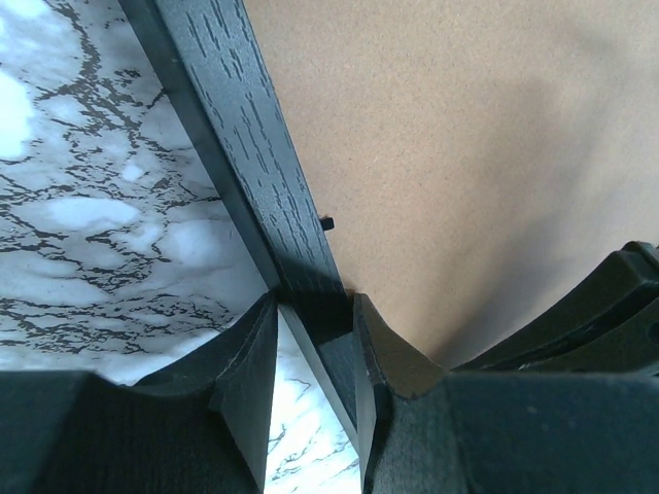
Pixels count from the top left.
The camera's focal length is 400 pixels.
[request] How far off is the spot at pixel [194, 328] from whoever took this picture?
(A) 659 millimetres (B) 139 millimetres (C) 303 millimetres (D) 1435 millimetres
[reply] B
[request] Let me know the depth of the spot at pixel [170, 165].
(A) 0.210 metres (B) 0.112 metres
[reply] B
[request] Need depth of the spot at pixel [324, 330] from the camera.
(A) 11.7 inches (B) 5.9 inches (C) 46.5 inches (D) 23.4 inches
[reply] B
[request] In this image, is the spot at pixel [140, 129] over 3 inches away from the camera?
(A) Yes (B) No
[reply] A
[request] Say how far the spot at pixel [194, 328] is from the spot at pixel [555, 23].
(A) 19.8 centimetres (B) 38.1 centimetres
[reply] A
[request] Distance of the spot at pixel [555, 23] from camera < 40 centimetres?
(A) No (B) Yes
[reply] B
